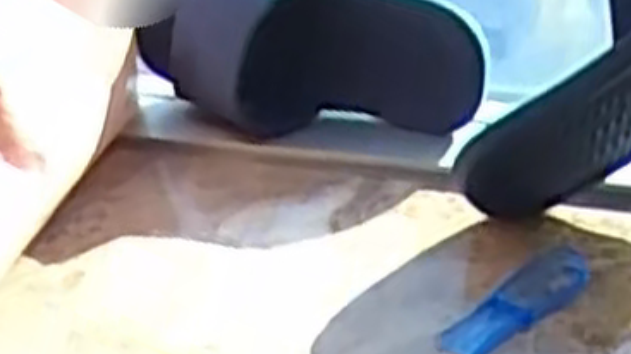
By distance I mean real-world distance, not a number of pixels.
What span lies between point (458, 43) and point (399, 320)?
22.0 cm

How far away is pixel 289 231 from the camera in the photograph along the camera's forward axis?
0.738 m

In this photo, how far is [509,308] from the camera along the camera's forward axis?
63.5cm

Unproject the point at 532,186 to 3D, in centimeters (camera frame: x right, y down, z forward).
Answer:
(12.1, 0.5, 69.2)

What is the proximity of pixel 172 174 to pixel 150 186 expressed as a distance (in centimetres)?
1.8

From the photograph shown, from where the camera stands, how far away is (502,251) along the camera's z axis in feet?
2.270

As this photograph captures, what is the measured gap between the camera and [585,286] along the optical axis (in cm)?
65.2

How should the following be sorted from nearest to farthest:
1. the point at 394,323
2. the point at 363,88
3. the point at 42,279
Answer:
the point at 394,323
the point at 42,279
the point at 363,88

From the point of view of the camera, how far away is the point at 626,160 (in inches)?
26.68

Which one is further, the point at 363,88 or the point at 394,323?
the point at 363,88

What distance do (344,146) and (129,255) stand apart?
15.7 cm

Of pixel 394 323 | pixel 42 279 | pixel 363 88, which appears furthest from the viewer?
pixel 363 88

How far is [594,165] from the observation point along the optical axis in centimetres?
68.3

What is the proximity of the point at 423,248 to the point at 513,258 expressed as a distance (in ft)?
0.179

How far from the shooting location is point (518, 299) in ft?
2.093

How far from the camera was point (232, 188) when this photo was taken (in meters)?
0.794

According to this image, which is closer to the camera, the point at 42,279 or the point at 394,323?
the point at 394,323

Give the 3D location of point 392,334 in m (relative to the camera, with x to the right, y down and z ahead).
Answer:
(0.040, 0.081, 0.639)

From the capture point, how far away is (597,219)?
697mm

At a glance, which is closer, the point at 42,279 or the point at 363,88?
the point at 42,279

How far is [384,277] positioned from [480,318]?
0.227 ft

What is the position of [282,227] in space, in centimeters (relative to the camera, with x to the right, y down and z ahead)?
(-1.9, 3.0, 73.8)

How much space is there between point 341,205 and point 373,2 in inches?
5.06
